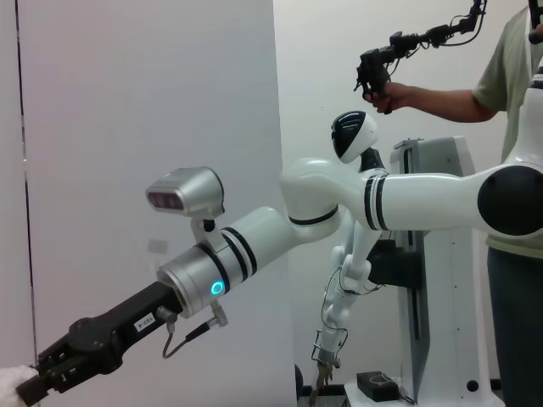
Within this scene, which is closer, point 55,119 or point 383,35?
point 55,119

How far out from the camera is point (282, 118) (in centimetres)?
252.0

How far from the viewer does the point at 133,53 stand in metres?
0.804

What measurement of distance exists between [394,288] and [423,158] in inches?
34.91

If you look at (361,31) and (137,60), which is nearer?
(137,60)

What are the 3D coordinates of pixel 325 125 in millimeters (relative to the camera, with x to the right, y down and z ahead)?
(292, -394, 2517)

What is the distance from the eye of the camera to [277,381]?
803 mm

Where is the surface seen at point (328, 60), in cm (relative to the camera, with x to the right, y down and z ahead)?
(30.1, -69.3, 247.1)

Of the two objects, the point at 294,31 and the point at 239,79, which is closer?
the point at 239,79

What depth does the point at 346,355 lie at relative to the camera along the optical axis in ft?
8.617

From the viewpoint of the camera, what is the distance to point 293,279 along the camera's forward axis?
258.3cm

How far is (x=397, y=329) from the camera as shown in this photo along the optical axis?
261.5 centimetres

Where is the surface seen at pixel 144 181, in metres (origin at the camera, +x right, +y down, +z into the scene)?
(-0.189, -0.039, 0.808)

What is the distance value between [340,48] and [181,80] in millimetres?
1815

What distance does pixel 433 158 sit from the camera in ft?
6.497

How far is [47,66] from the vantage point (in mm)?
805

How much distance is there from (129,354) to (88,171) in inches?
11.47

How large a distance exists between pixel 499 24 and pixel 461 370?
162.3cm

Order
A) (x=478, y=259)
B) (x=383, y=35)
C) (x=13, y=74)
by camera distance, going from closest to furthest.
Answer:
(x=13, y=74)
(x=478, y=259)
(x=383, y=35)

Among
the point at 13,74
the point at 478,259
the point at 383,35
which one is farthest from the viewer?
the point at 383,35

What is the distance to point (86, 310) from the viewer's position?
81.2cm

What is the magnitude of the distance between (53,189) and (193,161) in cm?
22.2

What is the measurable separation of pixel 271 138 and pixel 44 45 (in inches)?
14.84
